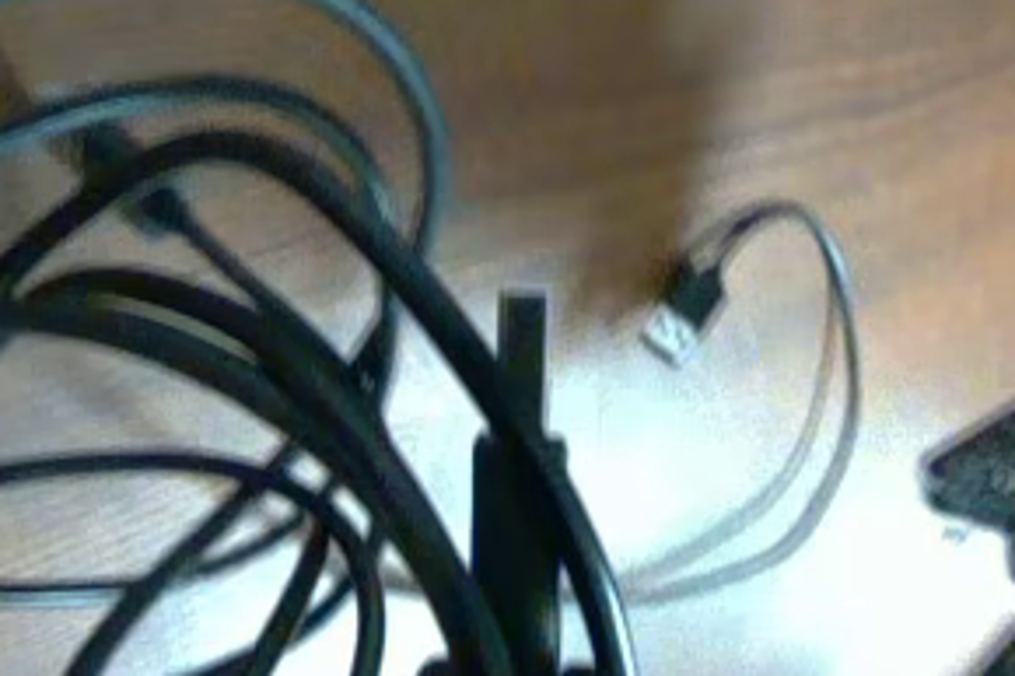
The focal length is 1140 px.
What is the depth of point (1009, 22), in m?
0.435
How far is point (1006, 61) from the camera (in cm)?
44.0
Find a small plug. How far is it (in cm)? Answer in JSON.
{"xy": [680, 320], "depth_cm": 32.7}
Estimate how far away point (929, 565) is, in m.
0.504
